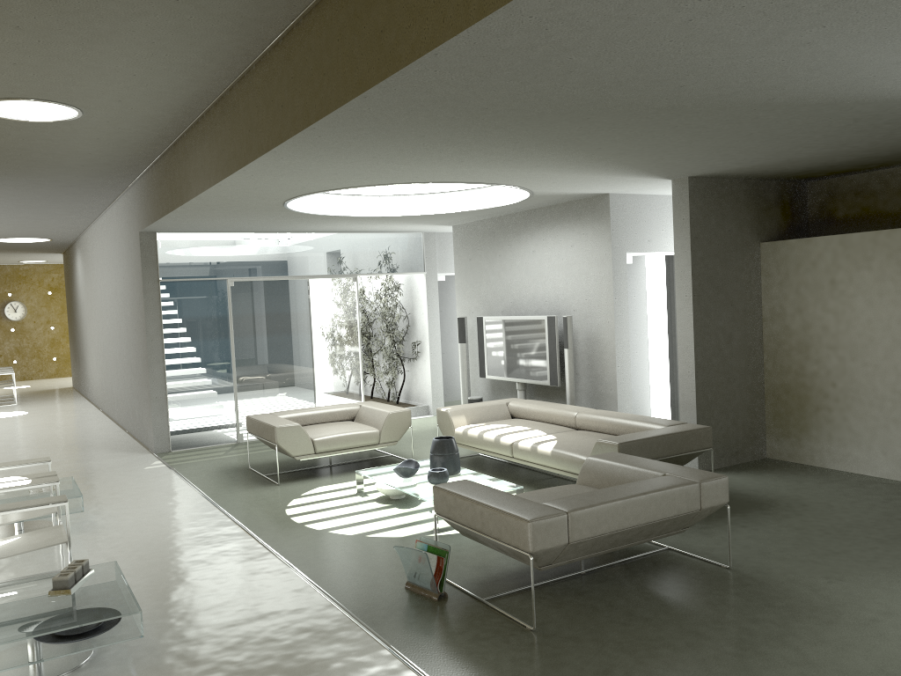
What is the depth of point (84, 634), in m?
3.804
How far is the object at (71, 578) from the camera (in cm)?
412.3
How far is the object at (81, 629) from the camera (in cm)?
381.7
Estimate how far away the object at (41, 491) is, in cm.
631.3
